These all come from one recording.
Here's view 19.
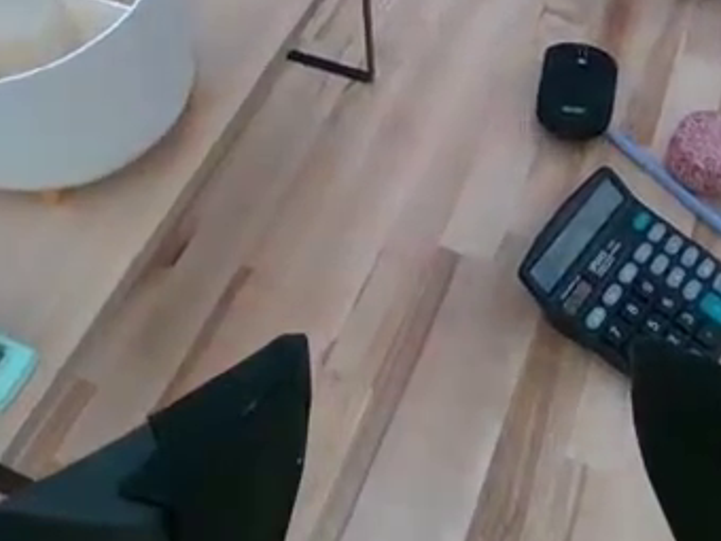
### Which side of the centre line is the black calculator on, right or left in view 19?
Right

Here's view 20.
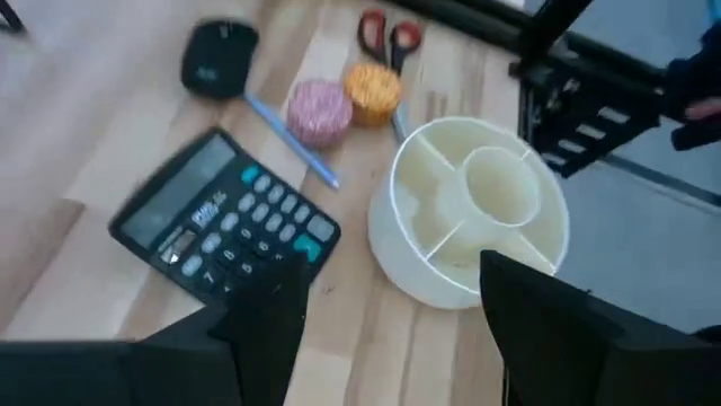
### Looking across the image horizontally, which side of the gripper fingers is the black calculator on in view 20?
Left

